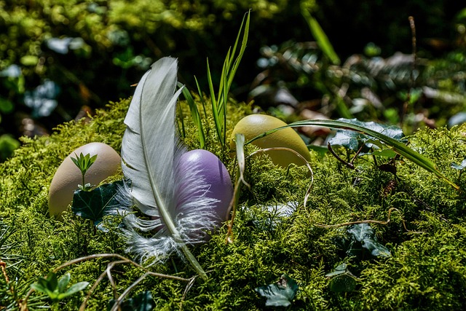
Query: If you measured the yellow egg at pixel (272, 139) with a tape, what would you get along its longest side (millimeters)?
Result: around 60 mm
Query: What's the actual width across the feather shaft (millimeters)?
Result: around 48 mm
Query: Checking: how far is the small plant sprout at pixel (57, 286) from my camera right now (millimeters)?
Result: around 435 mm
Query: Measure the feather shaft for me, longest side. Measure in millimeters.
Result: around 147 mm
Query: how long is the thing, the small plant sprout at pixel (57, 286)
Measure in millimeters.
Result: around 32 mm
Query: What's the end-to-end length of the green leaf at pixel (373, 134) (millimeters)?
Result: around 132 mm
